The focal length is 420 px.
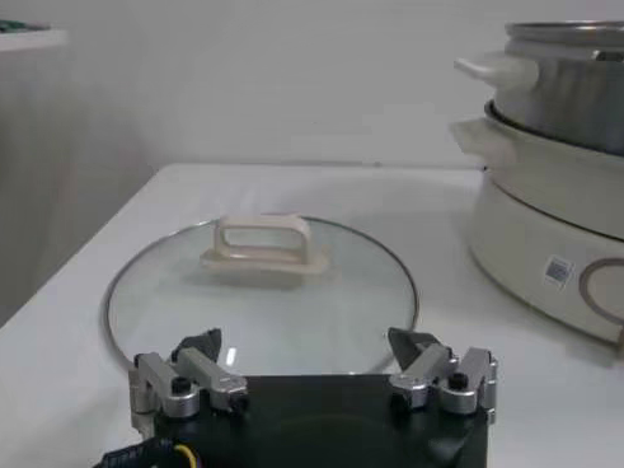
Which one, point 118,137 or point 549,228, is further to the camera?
point 118,137

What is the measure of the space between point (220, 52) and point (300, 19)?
0.13 metres

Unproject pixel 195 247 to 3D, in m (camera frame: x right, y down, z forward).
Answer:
(-0.129, 0.015, 0.450)

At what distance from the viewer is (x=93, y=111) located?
2.204 ft

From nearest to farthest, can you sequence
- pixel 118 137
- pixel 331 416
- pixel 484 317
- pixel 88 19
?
pixel 331 416
pixel 484 317
pixel 88 19
pixel 118 137

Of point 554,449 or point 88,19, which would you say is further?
point 88,19

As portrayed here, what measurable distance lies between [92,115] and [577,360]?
73.0 cm

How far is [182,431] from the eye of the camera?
0.14 meters

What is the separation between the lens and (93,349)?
315 millimetres

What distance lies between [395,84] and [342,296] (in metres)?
0.40

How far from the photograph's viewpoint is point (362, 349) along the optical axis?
0.33 metres

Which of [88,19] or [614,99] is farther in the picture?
[88,19]

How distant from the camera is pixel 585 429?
274mm

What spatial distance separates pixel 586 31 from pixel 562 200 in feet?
0.37

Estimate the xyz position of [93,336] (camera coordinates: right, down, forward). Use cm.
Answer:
(-17.9, 8.3, 32.8)

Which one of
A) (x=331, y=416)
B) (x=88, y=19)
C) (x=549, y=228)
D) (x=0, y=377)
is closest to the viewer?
(x=331, y=416)

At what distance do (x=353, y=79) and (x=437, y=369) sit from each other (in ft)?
1.82

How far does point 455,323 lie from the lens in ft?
1.18

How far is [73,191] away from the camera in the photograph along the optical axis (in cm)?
73.7

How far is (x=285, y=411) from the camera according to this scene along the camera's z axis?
0.484ft

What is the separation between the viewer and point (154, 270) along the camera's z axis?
411mm

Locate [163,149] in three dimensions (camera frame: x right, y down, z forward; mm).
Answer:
(-256, -145, 700)

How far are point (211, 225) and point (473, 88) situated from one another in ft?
1.46
